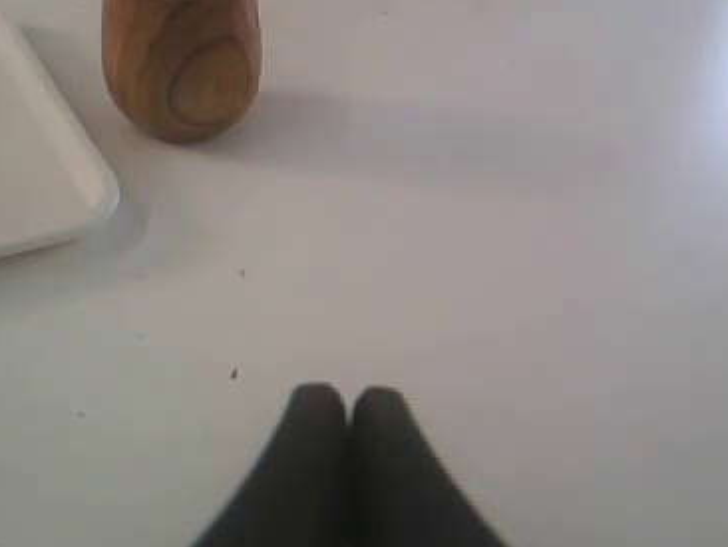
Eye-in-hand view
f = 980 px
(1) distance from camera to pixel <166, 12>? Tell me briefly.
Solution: Estimated at 44.8cm.
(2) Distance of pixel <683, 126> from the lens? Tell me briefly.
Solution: 55.0cm.
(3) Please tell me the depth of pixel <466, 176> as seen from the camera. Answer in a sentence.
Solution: It's 48.9cm away.
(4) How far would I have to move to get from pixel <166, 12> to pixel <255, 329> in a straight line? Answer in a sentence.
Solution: They're about 16.5cm apart.
